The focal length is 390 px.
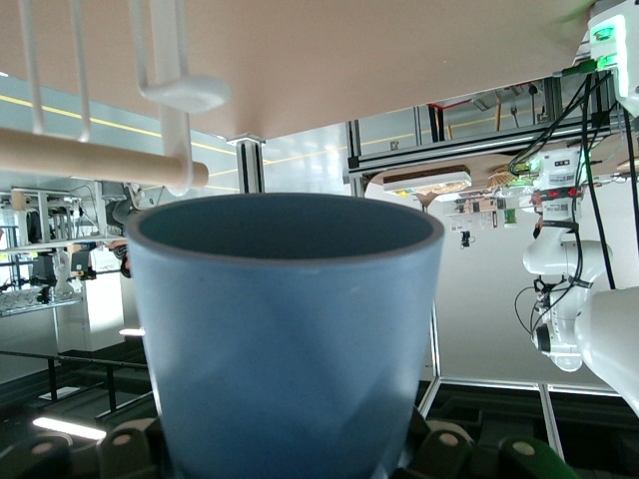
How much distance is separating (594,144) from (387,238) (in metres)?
1.22

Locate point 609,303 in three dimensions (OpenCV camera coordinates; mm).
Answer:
(296, 62, 395)

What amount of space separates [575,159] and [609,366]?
891 mm

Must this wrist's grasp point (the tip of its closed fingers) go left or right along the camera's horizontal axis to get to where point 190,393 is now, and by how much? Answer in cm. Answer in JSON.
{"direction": "left", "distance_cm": 1.8}

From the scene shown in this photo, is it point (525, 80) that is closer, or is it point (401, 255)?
point (401, 255)

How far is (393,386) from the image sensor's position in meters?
0.09

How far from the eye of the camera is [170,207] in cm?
10.8

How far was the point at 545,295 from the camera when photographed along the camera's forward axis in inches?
50.76

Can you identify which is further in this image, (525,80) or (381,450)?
(525,80)

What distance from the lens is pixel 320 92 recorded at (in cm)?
55.4

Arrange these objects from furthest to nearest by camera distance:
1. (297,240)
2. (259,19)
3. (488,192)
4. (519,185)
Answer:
1. (488,192)
2. (519,185)
3. (259,19)
4. (297,240)

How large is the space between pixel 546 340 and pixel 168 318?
149.1cm

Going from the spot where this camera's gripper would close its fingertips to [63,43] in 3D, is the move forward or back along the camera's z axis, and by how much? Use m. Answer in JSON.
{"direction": "forward", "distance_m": 0.199}

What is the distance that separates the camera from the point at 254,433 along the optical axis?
0.267 ft

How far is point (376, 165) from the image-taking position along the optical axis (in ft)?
4.03

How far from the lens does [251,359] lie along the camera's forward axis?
0.247 ft

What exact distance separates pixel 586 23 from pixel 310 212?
46.5 cm

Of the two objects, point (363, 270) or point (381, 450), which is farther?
point (381, 450)

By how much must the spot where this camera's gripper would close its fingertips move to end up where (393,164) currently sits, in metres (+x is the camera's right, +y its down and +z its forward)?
(0.232, -0.310, 1.039)

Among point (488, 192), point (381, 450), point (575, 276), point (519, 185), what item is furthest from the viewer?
point (488, 192)

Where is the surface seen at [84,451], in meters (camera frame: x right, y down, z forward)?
(-0.065, 0.057, 0.105)

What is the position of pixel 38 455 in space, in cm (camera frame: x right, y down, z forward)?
(-7.3, 5.5, 9.9)

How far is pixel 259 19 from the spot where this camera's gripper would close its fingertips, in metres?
0.34

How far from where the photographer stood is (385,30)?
0.40m

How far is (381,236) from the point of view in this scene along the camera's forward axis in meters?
0.12

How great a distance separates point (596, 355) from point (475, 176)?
115.0cm

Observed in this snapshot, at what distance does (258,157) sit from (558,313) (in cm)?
107.7
